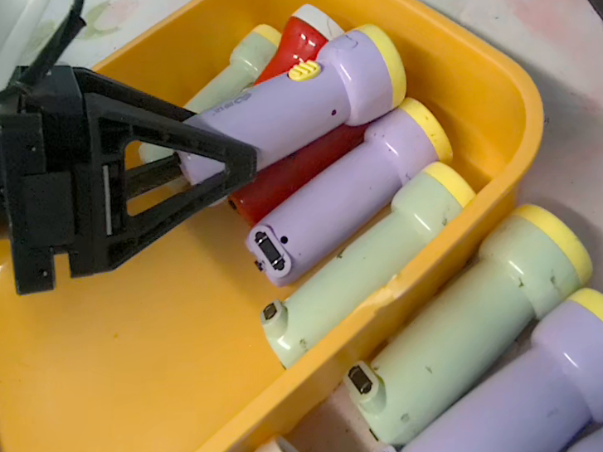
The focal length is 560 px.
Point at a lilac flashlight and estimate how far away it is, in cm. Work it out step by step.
Pixel: (306, 94)
Endpoints: (285, 73), (321, 136)
Apparent size = √((321 - 285)² + (136 - 73)²) = 73 px
Real size ≈ 3.8 cm
Distance = focal length × real size / apparent size = 560 × 3.8 / 73 = 29.2 cm
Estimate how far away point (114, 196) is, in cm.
22.2
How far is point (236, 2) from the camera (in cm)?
39.2
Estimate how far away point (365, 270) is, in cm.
27.3
